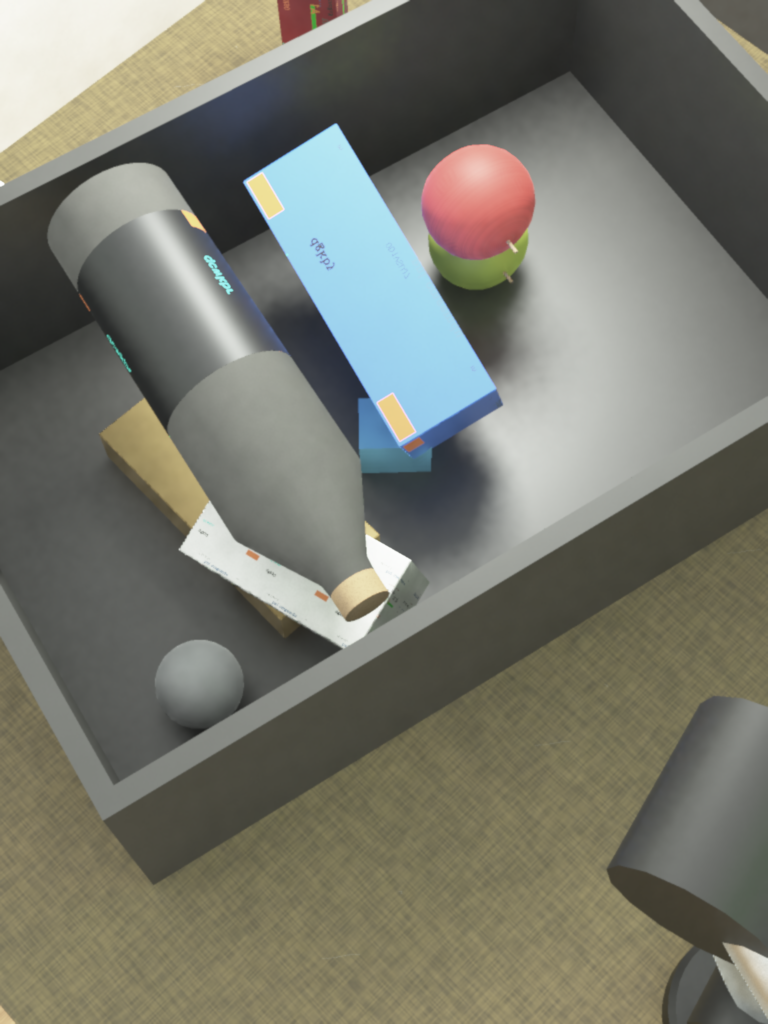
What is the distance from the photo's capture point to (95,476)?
110.2 centimetres

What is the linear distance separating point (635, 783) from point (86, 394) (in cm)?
47.3

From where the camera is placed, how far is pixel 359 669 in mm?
867

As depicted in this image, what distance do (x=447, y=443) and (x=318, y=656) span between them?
18.1 cm

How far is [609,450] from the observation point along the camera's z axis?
1.10 meters

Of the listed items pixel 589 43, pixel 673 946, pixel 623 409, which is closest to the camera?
pixel 673 946

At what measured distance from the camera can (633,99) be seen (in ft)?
3.85

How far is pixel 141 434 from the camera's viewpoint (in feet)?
3.53

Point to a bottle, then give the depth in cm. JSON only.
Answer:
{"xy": [218, 379], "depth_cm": 90.5}

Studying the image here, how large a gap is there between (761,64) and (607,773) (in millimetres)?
595

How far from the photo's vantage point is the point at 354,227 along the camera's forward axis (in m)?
1.02

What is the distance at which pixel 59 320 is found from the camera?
1.13 metres

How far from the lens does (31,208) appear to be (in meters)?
1.02

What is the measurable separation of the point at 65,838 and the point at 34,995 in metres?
0.10

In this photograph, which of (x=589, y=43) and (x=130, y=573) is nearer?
(x=130, y=573)

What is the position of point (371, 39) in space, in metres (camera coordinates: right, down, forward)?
(-0.009, -0.323, 1.072)

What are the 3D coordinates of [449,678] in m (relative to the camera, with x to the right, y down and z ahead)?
(0.041, 0.104, 0.981)

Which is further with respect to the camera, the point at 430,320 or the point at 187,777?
the point at 430,320
